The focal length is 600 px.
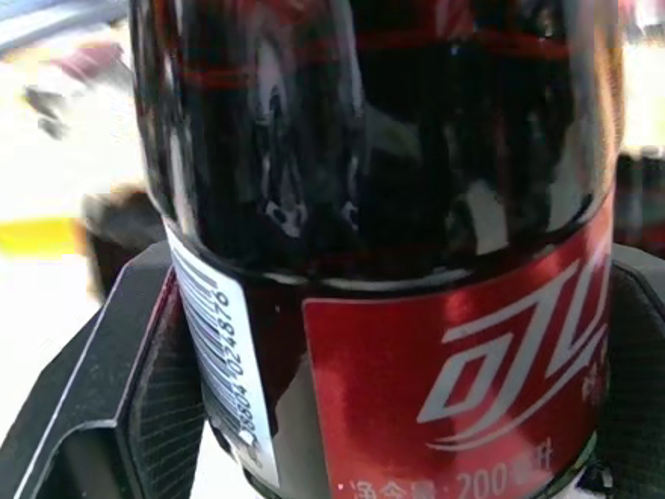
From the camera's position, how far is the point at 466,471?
62 millimetres

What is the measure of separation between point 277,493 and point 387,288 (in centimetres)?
3.1

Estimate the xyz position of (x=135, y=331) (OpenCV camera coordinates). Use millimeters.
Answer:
(-22, 9, 66)

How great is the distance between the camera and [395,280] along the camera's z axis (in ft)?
0.18

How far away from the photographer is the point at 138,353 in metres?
0.06

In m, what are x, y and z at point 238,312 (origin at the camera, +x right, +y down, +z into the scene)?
(-0.009, 0.006, 0.058)

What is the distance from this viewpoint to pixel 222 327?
6.1 centimetres

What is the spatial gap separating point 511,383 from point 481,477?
0.01m

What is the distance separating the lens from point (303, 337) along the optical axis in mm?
57

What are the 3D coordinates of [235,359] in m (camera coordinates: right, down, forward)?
(-0.010, 0.011, 0.062)

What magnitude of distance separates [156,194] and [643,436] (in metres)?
0.06

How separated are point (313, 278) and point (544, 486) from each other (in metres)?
0.04

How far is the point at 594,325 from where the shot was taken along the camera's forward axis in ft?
0.21

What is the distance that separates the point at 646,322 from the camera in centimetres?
7.1

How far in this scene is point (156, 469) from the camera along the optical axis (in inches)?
2.50

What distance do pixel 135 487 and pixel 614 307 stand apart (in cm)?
6.0

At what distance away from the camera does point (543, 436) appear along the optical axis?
6.5 centimetres
